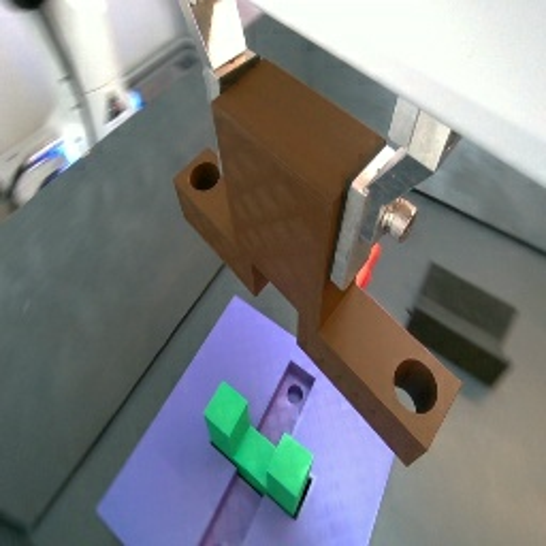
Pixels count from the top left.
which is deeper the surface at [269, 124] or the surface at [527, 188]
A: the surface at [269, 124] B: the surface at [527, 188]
B
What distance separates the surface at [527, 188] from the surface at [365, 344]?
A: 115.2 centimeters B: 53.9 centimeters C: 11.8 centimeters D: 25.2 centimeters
B
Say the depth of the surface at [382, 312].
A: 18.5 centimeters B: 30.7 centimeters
A
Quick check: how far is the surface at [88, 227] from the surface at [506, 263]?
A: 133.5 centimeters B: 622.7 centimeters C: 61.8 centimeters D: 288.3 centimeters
C
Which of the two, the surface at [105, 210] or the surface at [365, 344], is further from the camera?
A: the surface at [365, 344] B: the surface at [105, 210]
B
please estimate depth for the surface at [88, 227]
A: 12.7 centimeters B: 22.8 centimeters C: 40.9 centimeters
C
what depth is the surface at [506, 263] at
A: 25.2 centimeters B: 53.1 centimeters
B
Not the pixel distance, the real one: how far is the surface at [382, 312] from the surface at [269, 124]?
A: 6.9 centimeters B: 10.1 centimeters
B
